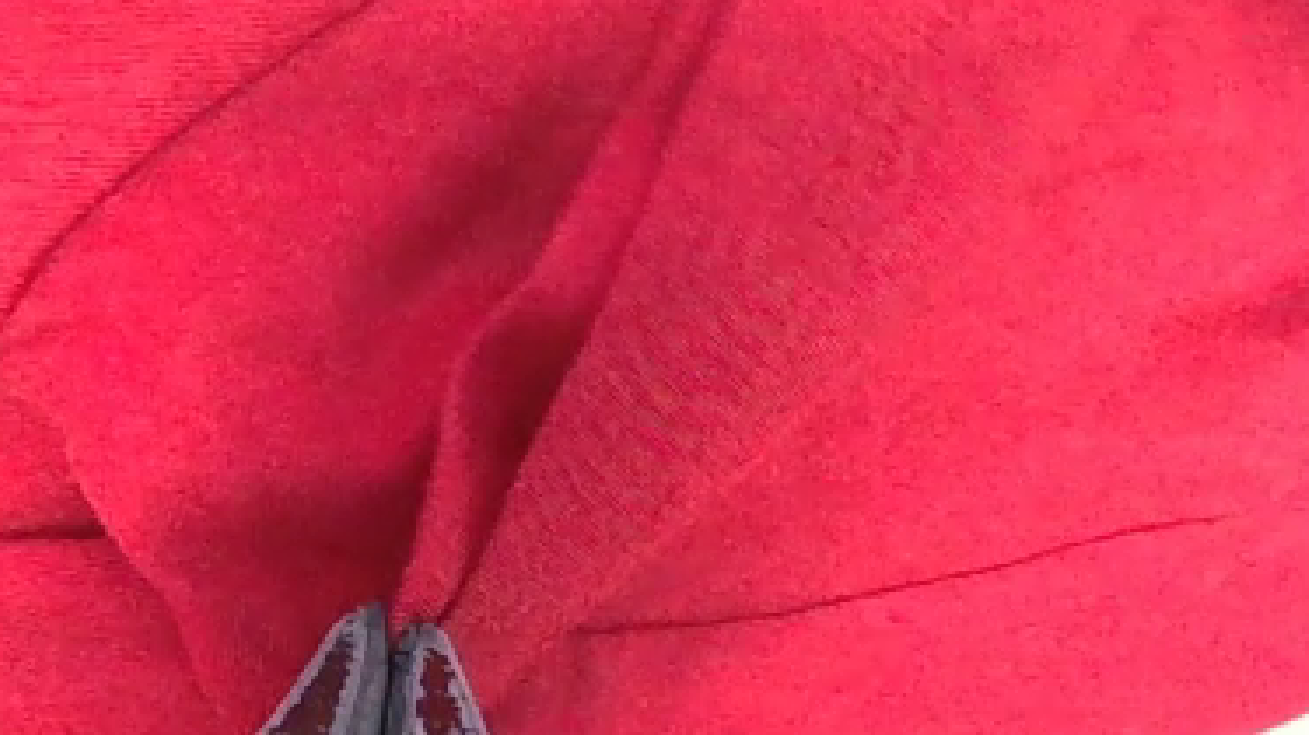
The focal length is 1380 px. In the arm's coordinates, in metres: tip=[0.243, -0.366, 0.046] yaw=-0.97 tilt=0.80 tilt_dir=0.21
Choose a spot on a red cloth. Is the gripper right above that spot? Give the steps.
Red cloth: at (845, 194)
Going straight down, the gripper lands at: (341, 607)
Offset right in the picture ≈ 0.060 m
Offset up in the picture ≈ 0.051 m
Picture right, in the arm's axes = (cos(yaw), sin(yaw)) = (cos(-0.97), sin(-0.97)) = (0.565, -0.825)
Picture up, in the arm's axes = (-sin(yaw), cos(yaw)) = (0.825, 0.565)
Move = offset right × picture right + offset up × picture up = 0.060 × (0.565, -0.825) + 0.051 × (0.825, 0.565) = (0.076, -0.021) m
New position = tip + move = (0.243, -0.366) + (0.076, -0.021) = (0.319, -0.387) m
Length of the move = √(0.076² + (-0.021)²) = 0.079 m
Lined up (within 0.02 m)? 0.079 ≥ 0.02, so no
